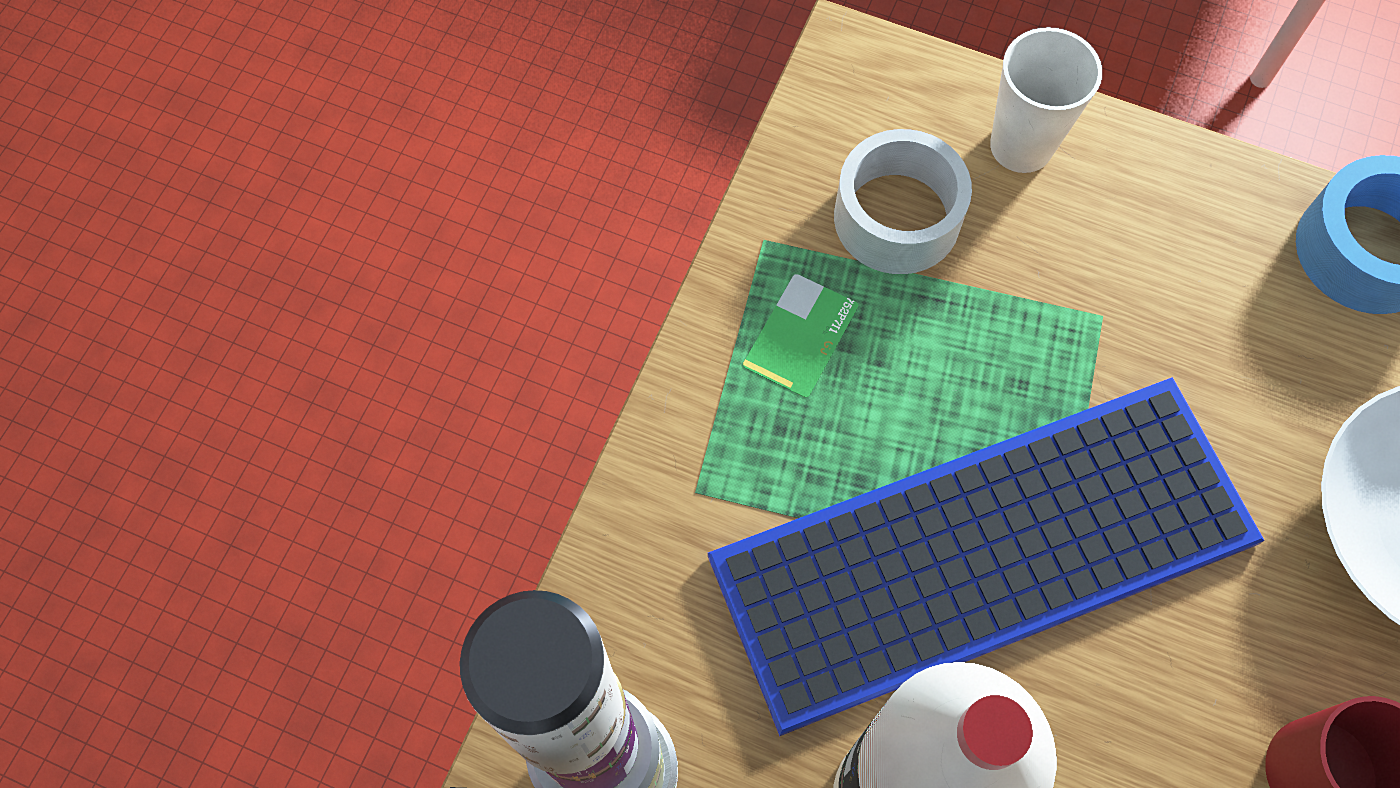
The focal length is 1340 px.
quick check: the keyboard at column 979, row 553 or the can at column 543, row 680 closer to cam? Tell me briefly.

It looks like the can is nearer.

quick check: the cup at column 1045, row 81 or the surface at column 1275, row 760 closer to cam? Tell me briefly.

It looks like the surface at column 1275, row 760 is nearer.

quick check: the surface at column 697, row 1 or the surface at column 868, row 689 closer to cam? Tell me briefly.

It looks like the surface at column 868, row 689 is nearer.

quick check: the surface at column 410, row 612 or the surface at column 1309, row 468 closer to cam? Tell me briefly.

It looks like the surface at column 1309, row 468 is nearer.

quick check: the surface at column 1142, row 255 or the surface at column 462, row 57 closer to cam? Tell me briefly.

It looks like the surface at column 1142, row 255 is nearer.

